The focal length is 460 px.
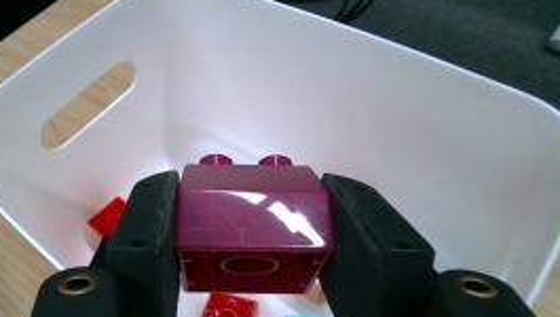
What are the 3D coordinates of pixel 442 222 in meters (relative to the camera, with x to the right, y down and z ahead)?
(0.098, 0.040, 0.294)

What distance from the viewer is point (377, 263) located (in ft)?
0.259

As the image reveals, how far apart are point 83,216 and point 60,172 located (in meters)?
0.046

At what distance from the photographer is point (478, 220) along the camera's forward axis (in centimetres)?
27.0

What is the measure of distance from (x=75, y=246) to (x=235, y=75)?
6.67 inches

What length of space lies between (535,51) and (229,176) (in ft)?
5.116

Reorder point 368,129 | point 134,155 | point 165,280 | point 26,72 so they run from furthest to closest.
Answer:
point 134,155 > point 368,129 > point 26,72 > point 165,280

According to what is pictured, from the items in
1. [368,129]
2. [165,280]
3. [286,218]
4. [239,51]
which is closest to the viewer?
[165,280]

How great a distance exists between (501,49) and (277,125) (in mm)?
1324

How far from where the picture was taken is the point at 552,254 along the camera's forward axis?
16.9 cm

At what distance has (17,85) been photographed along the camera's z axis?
24.3cm

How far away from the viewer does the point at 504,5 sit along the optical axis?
1590 mm

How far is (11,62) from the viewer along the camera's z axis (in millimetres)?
485

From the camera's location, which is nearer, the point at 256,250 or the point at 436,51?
the point at 256,250

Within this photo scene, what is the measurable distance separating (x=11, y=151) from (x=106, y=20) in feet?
0.324

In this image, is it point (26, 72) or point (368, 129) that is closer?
point (26, 72)

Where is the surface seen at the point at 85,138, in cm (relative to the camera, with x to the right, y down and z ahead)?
(-13.3, -1.4, 30.0)

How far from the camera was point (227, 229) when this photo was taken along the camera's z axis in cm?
9.6

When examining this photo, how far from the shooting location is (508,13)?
156.5 cm

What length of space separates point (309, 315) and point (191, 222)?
0.227 meters

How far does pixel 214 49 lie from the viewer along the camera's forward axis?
1.048 feet

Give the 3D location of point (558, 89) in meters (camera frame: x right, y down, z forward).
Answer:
(0.732, -0.177, 1.360)

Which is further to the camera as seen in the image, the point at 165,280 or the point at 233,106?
the point at 233,106
